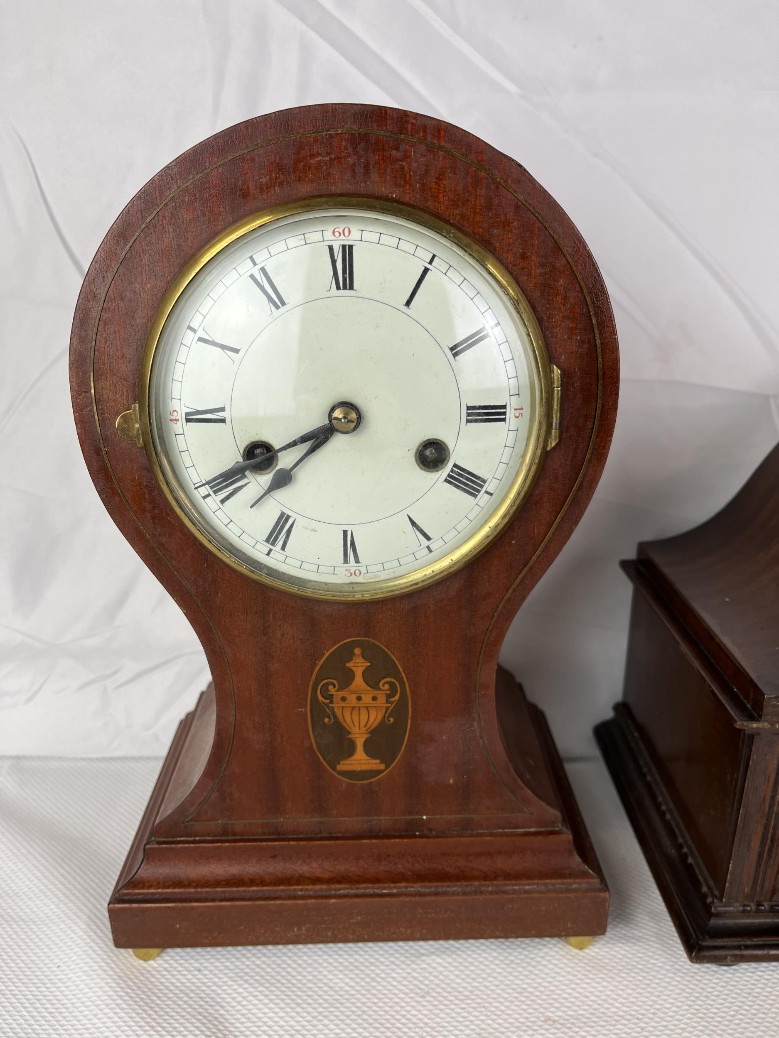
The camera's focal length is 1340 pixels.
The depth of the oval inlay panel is 42.6 cm.
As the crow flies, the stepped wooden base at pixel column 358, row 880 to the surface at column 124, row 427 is 16.6 cm.
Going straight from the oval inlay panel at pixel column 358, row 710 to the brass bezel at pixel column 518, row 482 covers 9.1 cm.
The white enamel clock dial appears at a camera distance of 38.9 cm.
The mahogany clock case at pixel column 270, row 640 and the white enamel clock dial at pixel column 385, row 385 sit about 9.0 cm from each other.
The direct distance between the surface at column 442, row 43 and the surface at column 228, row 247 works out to 15.9 cm.
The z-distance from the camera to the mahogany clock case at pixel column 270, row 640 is 41.8 cm.
